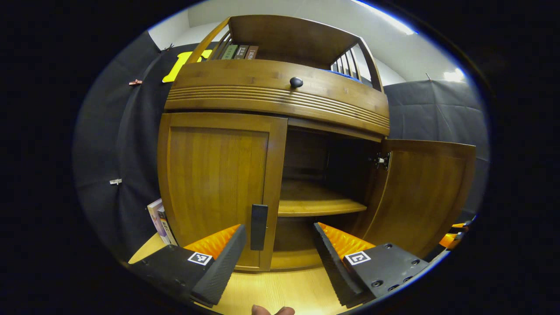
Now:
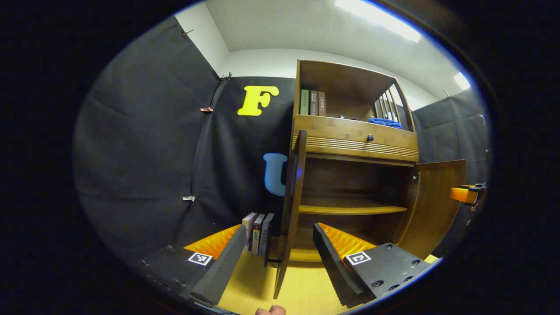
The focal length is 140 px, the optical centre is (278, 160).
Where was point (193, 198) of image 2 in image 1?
[119, 181]
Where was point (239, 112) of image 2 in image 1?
[164, 79]
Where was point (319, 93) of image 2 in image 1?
[250, 47]
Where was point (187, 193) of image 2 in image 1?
[115, 176]
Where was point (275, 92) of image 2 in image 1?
[207, 55]
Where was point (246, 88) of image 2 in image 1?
[179, 55]
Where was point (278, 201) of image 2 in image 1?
hidden
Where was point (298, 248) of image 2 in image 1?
hidden
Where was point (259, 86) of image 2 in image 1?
[194, 50]
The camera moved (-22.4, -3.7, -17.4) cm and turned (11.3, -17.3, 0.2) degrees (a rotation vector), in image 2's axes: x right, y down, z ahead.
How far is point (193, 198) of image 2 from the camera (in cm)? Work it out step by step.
Same point in image 1: (119, 181)
Lens distortion: too large to triangulate
Estimated depth: about 80.2 cm
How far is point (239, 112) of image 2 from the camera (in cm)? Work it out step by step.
Same point in image 1: (164, 79)
Lens distortion: too large to triangulate
Estimated depth: about 97.9 cm
